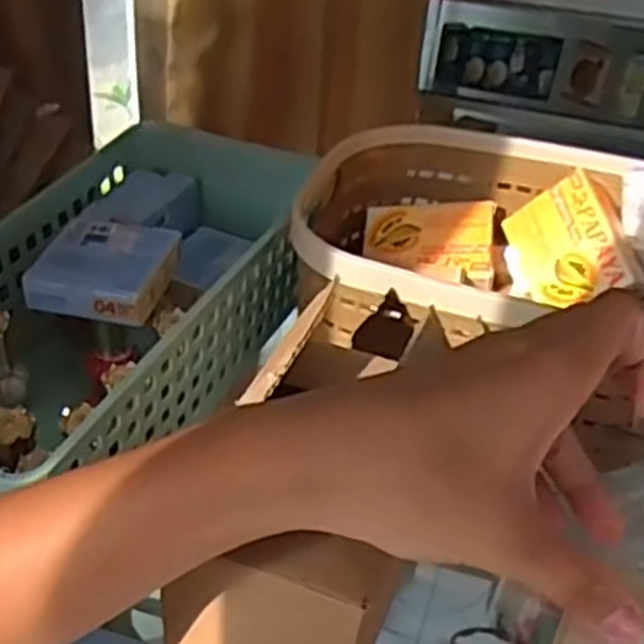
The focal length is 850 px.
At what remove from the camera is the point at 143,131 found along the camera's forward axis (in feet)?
1.764

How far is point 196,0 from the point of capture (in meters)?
1.040

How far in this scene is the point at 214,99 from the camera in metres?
1.111

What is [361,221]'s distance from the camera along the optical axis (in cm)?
54.1

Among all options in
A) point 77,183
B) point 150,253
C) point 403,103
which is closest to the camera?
point 150,253

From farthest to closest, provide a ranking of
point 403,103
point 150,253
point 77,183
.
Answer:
point 403,103 > point 77,183 > point 150,253

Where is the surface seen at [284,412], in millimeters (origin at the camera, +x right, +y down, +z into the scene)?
(-11, 26, 233)

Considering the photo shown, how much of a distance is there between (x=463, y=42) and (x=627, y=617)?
5.294ft

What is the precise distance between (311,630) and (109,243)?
0.241 meters

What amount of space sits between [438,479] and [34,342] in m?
0.355

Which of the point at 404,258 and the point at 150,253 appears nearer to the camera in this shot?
the point at 150,253

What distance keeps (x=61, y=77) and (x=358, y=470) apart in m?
0.626

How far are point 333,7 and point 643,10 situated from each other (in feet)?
2.281

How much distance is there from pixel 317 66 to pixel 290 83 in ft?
0.197

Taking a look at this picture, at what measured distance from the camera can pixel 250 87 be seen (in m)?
1.122

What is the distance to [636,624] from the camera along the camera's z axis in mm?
251

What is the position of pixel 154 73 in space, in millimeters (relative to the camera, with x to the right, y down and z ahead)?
(-206, -286, 1075)

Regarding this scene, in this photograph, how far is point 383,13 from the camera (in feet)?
4.349

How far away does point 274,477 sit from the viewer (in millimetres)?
218

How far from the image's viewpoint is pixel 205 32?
1064 mm

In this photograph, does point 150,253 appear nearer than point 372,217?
Yes

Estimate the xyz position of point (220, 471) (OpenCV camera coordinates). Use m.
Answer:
(-0.027, 0.040, 0.218)
